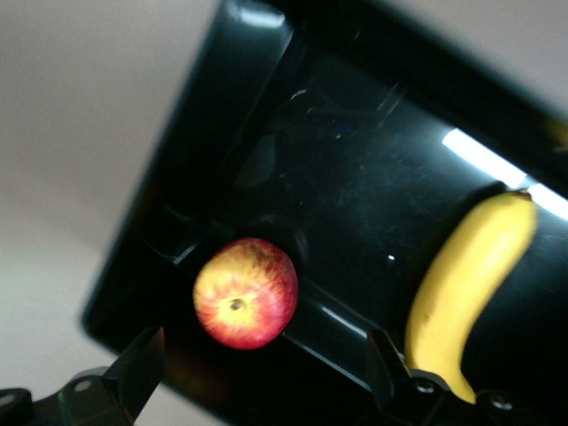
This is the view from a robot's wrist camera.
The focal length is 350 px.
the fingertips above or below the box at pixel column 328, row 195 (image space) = below
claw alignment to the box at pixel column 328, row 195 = 0.04 m to the right / 0.07 m up
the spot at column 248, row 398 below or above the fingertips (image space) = below
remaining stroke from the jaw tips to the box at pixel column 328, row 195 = 0.10 m
